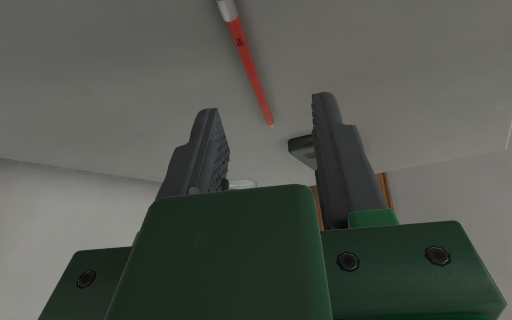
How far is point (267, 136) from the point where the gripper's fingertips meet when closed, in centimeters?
17.0

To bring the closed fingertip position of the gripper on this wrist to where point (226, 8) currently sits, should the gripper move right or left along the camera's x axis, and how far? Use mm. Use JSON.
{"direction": "left", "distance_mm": 19}

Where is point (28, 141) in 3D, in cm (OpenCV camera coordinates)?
(-21.3, -1.7, 29.3)

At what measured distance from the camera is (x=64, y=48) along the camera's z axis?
0.17 m

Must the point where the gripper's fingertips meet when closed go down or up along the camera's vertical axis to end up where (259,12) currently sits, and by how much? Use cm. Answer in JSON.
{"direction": "up", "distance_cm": 5.5}

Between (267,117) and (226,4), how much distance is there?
13.0cm

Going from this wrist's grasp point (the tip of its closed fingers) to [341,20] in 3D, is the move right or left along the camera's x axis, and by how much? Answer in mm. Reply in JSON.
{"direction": "right", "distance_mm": 39}

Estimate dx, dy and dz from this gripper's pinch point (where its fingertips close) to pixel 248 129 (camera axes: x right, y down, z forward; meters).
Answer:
(-0.013, -0.012, 0.146)

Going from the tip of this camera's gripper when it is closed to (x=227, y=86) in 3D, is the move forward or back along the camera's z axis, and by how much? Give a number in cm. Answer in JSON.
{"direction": "forward", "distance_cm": 6.4}

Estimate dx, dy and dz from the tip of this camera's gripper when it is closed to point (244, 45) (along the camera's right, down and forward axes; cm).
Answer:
(-1.2, -4.4, 1.1)

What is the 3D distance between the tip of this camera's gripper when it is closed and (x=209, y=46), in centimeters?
6.0

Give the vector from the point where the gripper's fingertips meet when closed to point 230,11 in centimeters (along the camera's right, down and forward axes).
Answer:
(-1.8, -5.0, -1.5)

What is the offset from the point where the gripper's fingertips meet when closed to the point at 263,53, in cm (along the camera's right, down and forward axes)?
(-0.1, -4.6, 3.0)

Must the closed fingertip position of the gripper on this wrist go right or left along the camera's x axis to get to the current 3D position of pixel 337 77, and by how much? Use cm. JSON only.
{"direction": "right", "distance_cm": 5.1}

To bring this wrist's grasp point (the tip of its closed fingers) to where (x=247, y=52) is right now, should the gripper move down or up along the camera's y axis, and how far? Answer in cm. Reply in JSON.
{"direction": "up", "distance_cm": 4.2}

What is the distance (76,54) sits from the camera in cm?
17.5

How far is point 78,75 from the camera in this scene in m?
0.20

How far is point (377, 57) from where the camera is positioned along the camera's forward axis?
0.20 meters
